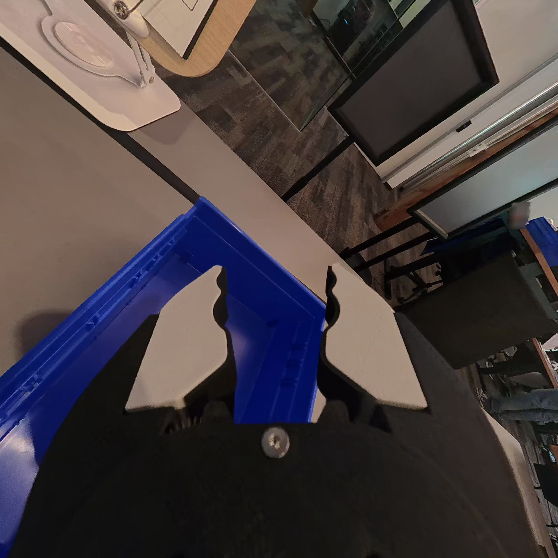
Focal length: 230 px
The point at x=394, y=124 is how far from the camera?
0.658 metres.
The dark screen near x=416, y=90 is how far from the camera?
0.586 metres.
The point at x=427, y=495 is how far from the camera?
0.043 metres.
